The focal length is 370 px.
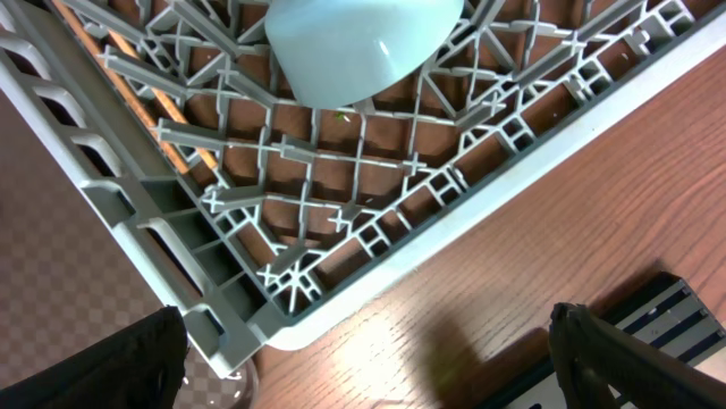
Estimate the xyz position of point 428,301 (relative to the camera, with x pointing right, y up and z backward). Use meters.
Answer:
(0.056, -0.080, -0.301)

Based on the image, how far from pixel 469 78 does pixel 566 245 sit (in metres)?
0.152

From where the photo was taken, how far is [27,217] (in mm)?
322

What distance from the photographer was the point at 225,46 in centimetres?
27.1

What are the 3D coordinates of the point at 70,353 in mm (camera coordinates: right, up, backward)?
(-259, -135, -327)

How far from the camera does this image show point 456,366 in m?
0.304

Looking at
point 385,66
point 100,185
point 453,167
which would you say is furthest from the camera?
point 453,167

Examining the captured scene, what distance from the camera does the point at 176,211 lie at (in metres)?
0.268

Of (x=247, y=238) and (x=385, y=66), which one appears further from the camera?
(x=247, y=238)

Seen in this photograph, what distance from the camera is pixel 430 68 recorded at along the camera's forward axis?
0.893ft

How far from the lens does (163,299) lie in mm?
213

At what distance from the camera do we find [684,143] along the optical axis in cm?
27.7

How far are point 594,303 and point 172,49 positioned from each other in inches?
15.53

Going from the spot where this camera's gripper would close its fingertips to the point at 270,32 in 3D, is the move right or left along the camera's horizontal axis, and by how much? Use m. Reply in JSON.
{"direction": "left", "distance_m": 0.051}

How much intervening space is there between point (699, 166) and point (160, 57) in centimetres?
42.6

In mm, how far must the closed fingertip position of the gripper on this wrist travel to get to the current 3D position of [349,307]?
189

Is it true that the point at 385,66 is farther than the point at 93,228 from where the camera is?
No

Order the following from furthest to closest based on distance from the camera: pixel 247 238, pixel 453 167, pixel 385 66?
pixel 247 238 → pixel 453 167 → pixel 385 66

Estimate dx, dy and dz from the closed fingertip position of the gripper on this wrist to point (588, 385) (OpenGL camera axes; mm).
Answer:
(50, -5, 16)

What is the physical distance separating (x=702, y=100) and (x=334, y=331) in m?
0.336

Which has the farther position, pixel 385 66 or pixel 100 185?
pixel 100 185

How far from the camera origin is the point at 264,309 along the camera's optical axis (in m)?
0.279

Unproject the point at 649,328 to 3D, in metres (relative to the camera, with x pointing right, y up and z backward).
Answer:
(0.214, -0.093, -0.270)

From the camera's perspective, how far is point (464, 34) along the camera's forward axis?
268mm

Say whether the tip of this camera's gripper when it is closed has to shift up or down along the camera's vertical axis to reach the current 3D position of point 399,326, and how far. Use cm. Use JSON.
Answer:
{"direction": "down", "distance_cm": 6.7}

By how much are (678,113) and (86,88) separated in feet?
1.446

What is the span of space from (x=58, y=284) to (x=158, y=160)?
15.8cm
